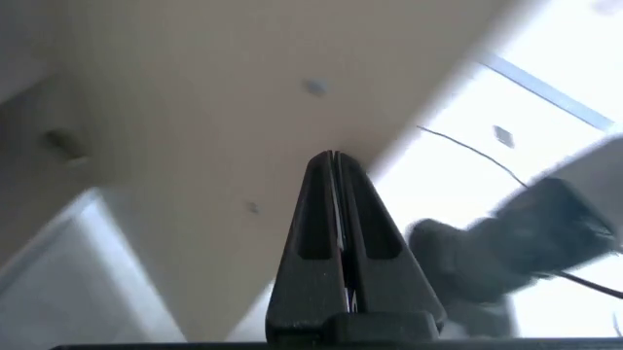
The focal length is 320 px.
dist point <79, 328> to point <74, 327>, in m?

0.008 m

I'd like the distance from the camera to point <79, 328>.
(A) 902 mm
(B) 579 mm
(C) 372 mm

B

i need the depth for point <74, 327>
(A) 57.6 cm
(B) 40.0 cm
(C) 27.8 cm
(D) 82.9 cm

A

